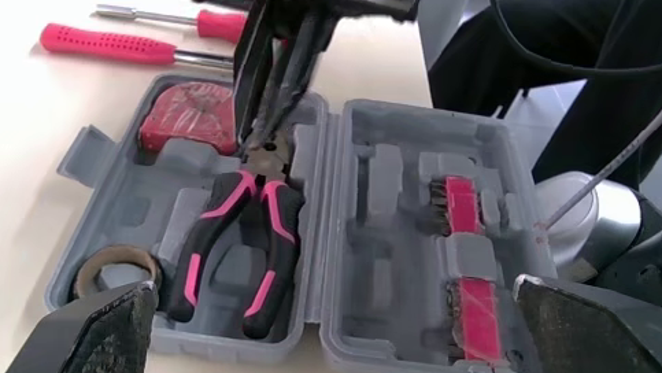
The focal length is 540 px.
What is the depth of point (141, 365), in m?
0.10
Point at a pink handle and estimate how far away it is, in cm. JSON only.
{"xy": [58, 37], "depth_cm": 40.0}
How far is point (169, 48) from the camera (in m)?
0.40
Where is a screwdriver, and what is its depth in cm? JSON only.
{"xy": [213, 26], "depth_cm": 42.6}
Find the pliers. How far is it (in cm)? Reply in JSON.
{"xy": [258, 184], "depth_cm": 30.5}
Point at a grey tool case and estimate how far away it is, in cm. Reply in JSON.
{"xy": [374, 273], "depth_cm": 27.3}
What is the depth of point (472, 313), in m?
0.25
